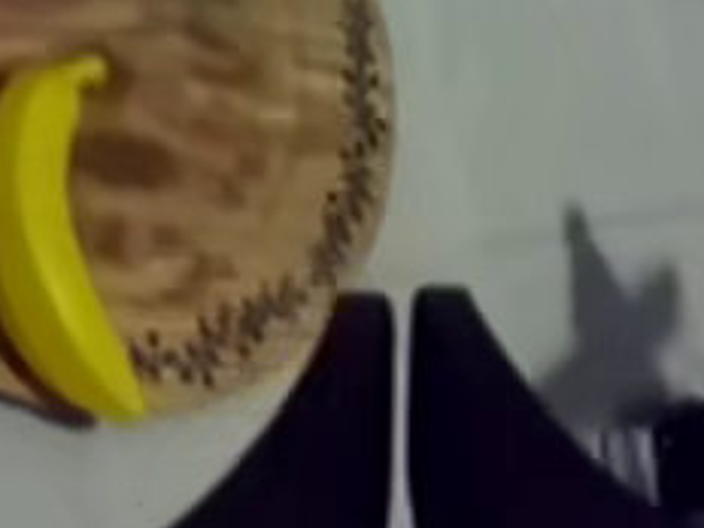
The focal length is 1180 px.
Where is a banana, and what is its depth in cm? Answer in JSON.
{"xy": [56, 326], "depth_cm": 41.4}
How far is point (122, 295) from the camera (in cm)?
47.6
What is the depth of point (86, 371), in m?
0.418
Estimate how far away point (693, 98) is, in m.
0.850
